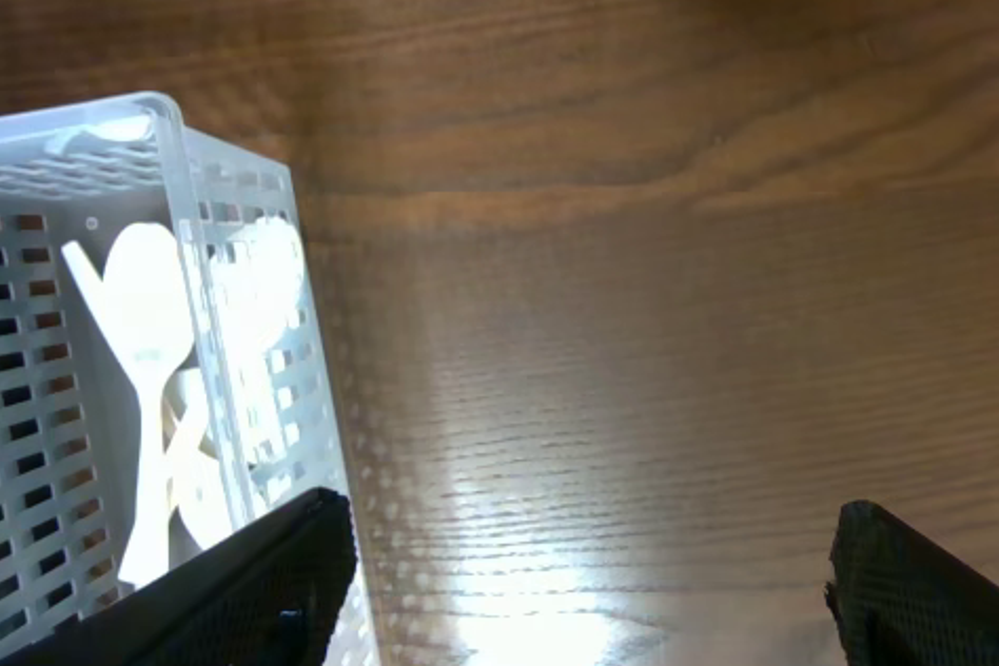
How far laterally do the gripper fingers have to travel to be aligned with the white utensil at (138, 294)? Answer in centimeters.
left: 18.1
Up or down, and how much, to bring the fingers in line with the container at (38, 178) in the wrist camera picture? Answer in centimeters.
up: 1.0
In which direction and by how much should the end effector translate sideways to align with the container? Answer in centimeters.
left: 19.8
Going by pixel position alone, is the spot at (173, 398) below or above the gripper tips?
above
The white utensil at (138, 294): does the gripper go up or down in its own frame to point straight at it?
down
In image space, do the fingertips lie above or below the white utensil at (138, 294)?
below
